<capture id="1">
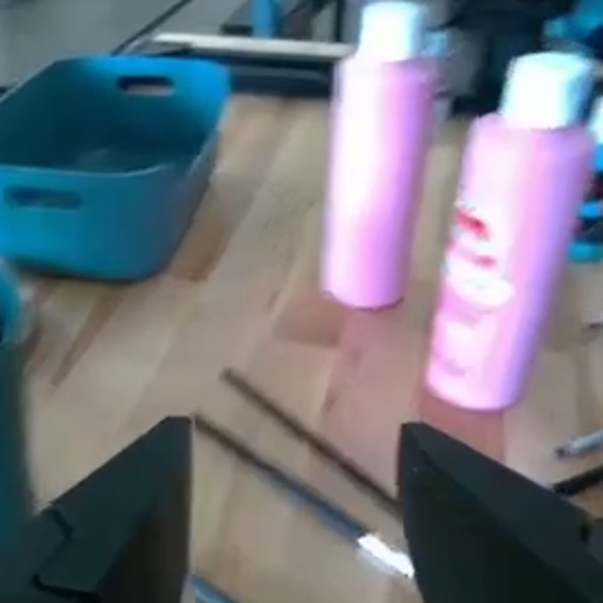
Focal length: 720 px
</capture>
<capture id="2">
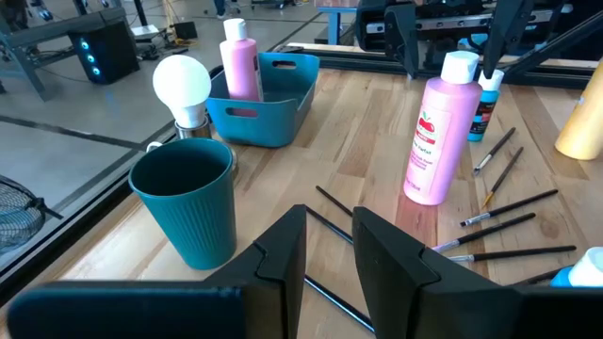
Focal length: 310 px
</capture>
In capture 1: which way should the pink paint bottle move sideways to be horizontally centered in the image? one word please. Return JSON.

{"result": "left"}

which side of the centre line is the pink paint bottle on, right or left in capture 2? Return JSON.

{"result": "right"}

